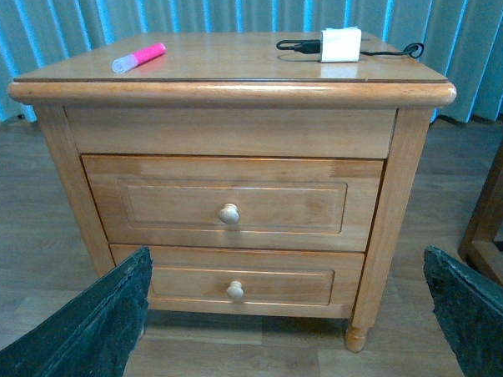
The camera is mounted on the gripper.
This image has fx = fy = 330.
Query: my fingertips and the white charger block, less than 200 mm apart? Return a boolean.
Result: false
Query: In this wrist-cam shot, is the pink marker on the left or the right side of the fingers? Reply in plain English.
Result: Left for the pink marker.
Query: How far do I shift left or right to line up with the pulled-out drawer seen at (193, 278)? Reply in plain English.
Result: That's 103 mm left.
Query: Operator check: the round wooden knob seen at (229, 214) left or right of TCP? Reply in plain English.
Result: Left, as far as I can tell.
Query: how far forward along the approach axis is the pulled-out drawer seen at (193, 278) relative to the finger tips
Reply in plain English.
Result: 291 mm ahead.
